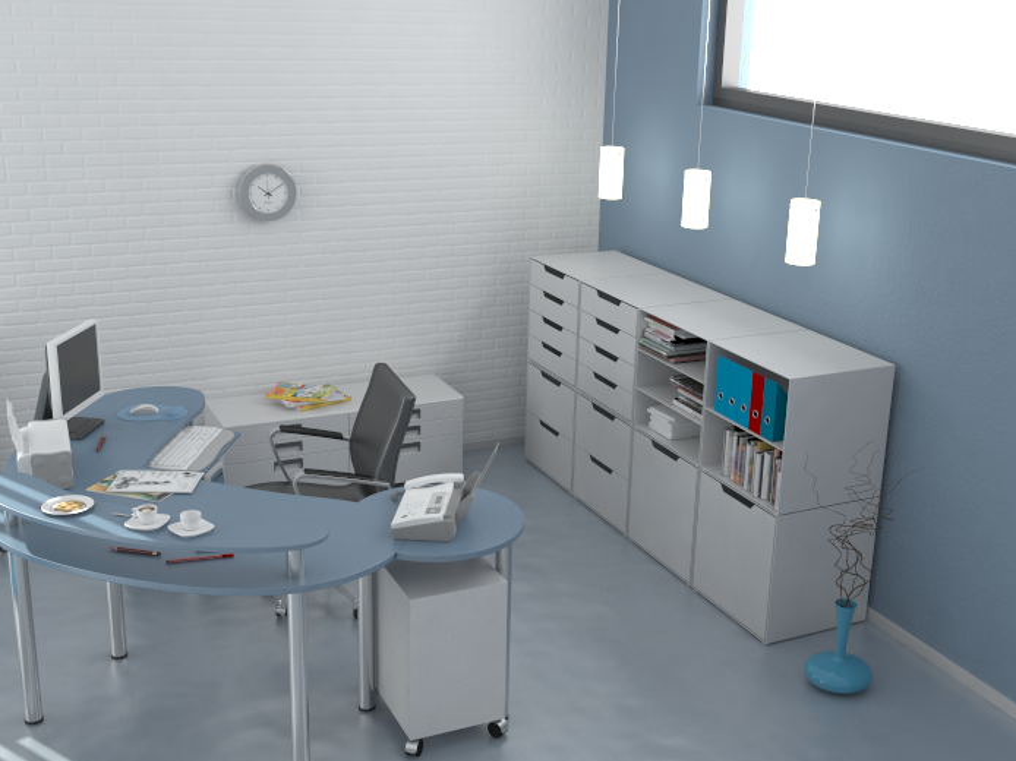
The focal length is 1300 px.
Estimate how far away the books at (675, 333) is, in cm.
588.0
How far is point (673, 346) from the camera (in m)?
5.878
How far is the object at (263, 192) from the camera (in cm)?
635.4
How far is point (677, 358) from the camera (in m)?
5.910
